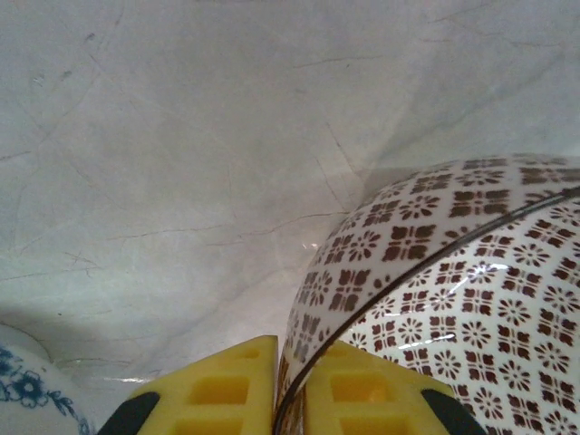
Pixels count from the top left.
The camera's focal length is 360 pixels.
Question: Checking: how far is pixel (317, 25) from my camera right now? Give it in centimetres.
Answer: 8.8

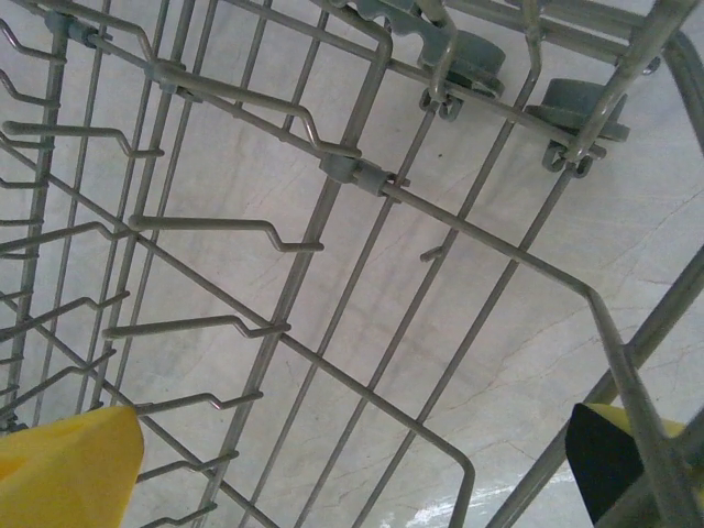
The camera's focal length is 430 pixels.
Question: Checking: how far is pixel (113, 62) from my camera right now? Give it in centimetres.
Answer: 27.6

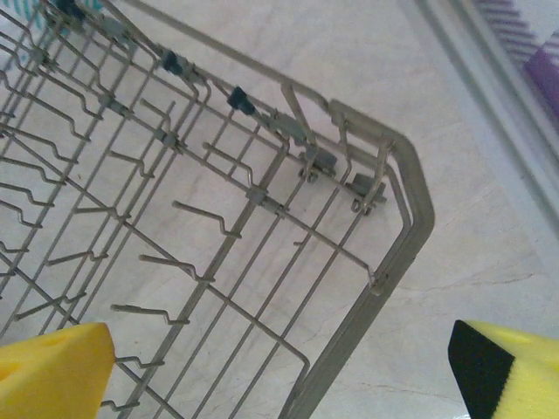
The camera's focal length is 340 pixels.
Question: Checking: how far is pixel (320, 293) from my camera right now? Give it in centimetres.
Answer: 30.5

